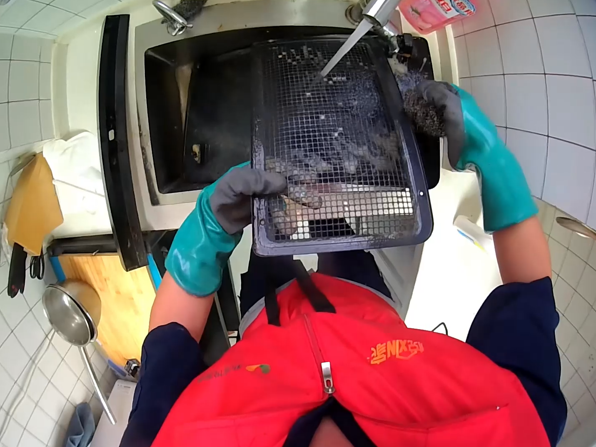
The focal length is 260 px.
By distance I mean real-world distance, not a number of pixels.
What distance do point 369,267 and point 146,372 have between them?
0.63 m

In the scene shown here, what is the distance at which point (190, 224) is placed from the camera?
1.285 feet

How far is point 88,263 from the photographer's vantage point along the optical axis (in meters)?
0.49

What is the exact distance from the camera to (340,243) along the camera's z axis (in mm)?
348

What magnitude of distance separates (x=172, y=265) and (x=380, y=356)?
0.31 meters

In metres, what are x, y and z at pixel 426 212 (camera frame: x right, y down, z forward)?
(0.192, -0.017, 0.348)

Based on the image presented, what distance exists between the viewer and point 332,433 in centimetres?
16.4

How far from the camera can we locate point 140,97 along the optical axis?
0.42m

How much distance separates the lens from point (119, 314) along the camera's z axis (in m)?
0.56

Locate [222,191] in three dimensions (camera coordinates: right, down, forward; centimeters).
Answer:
(-10.7, -4.6, 35.6)

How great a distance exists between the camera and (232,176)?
35.4 centimetres

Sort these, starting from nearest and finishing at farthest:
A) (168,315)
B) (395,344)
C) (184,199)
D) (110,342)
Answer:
1. (395,344)
2. (168,315)
3. (184,199)
4. (110,342)

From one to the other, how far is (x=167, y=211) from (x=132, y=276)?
0.608ft

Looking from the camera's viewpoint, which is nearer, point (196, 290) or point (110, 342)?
point (196, 290)

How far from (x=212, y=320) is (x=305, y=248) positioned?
90.8 cm

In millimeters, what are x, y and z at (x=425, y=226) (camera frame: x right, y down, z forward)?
(188, 4, 343)

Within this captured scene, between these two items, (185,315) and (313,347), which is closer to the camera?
(313,347)

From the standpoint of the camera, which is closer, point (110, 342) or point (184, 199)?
point (184, 199)

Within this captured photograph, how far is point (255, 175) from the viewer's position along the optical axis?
0.35 meters

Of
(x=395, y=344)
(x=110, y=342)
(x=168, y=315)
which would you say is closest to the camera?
(x=395, y=344)

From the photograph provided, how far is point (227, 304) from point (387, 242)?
987mm

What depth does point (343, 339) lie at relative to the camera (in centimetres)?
25.2

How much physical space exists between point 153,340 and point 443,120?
0.53m
